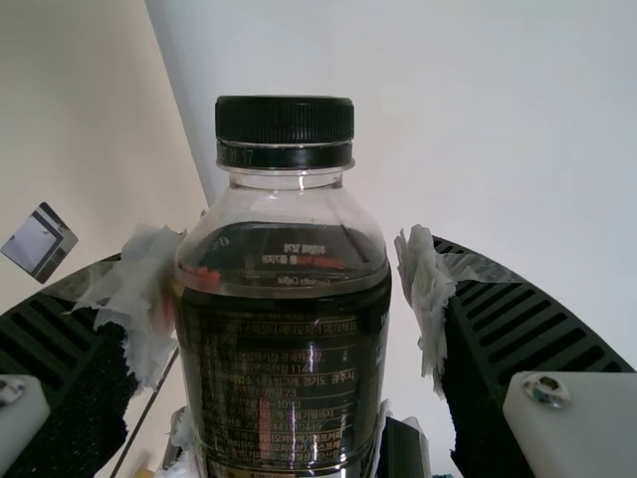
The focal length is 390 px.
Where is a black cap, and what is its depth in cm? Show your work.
Position in the image: (257, 121)
Edge pixels: (284, 96), (284, 167)
Size in pixels = 167 - 96 = 71 px
True size: about 1.7 cm
Depth = focal length * true size / size in pixels = 390 * 1.7 / 71 = 9.3 cm
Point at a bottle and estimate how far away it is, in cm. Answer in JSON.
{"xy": [284, 276], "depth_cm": 9.1}
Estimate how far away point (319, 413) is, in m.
0.10
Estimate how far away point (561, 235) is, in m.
0.50
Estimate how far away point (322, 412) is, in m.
0.10
